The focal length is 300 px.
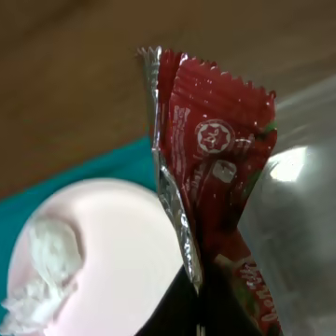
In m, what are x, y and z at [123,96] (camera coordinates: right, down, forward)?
(-0.041, -0.067, 0.291)

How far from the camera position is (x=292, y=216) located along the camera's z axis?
8.88 inches

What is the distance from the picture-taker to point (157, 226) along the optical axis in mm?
252

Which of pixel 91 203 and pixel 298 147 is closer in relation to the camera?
pixel 298 147

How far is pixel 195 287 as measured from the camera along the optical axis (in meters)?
0.073

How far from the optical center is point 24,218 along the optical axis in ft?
1.021

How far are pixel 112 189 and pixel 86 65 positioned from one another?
133mm

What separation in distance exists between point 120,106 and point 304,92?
16.5 cm

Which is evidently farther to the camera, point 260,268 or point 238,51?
point 238,51

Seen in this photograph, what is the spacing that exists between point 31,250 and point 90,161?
0.094m

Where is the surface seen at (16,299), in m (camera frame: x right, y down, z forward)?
(-0.131, 0.116, 0.278)

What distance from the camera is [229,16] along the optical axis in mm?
264

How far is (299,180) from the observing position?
0.741 feet

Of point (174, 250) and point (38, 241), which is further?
point (38, 241)

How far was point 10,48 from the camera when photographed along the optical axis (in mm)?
341

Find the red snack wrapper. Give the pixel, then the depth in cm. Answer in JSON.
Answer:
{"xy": [212, 150], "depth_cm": 8.2}

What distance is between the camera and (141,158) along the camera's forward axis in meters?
0.272

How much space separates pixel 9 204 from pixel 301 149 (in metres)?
0.274
